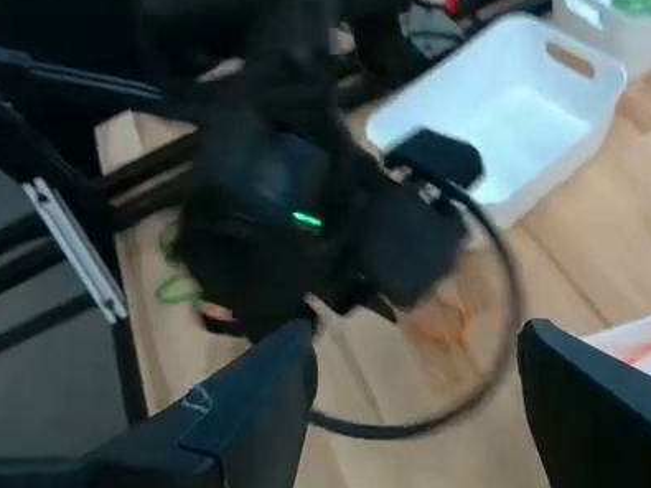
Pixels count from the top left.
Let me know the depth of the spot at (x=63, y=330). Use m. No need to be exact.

1.63

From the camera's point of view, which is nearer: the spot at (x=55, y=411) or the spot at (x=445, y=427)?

spot at (x=445, y=427)

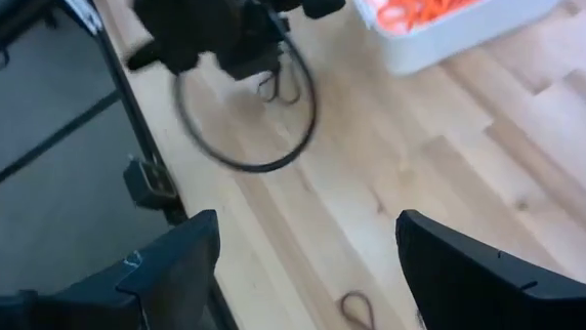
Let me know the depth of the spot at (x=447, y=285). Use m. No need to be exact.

0.08

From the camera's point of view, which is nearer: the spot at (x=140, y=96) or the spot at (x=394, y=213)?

spot at (x=394, y=213)

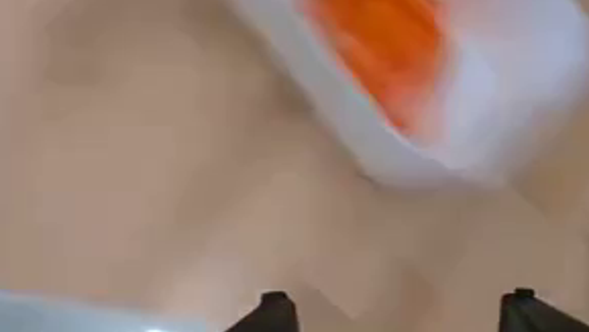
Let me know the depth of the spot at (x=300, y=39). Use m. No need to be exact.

0.34

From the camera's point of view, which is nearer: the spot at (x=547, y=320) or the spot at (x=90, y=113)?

spot at (x=547, y=320)

